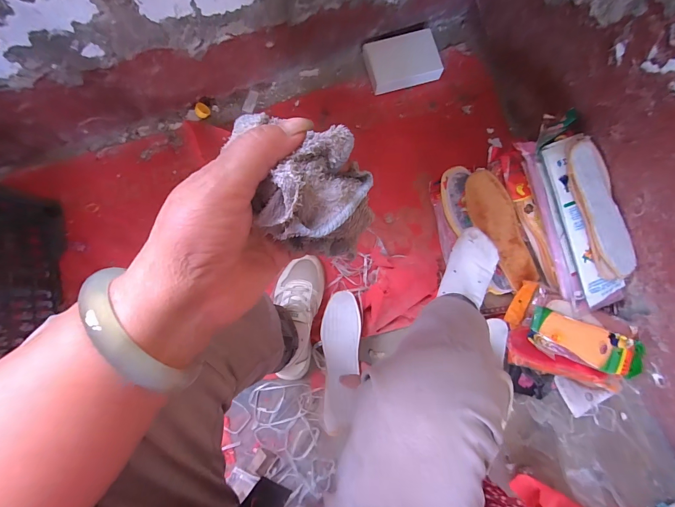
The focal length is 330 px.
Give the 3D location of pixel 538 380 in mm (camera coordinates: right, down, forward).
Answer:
(387, 244, 642)

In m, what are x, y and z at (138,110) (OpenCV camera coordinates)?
(-0.404, -0.290, 0.677)

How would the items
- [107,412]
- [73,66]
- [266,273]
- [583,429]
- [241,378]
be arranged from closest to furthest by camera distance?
1. [107,412]
2. [266,273]
3. [241,378]
4. [73,66]
5. [583,429]

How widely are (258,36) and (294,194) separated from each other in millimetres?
611

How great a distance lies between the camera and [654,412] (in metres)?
0.64

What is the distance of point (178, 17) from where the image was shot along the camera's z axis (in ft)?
1.74

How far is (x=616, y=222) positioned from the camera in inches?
21.90

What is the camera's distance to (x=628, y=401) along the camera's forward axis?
0.65 meters

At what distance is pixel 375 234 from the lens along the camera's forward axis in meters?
0.70

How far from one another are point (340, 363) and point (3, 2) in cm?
69.2

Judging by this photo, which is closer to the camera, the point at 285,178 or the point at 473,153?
the point at 285,178

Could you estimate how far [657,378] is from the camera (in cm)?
61.4

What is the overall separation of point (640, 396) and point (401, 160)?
66.7cm

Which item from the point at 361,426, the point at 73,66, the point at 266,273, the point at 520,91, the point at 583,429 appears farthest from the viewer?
the point at 520,91

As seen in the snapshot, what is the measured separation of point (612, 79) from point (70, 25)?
81.2 cm

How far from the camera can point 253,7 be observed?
563 mm

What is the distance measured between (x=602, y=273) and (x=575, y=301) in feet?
0.21

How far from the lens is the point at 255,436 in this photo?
646 mm

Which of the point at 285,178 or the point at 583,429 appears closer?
the point at 285,178

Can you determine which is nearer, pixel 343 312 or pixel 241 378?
pixel 241 378

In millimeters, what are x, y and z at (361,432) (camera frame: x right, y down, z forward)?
(19, 145, 269)

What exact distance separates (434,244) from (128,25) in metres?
0.65

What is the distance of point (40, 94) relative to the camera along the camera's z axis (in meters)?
0.57
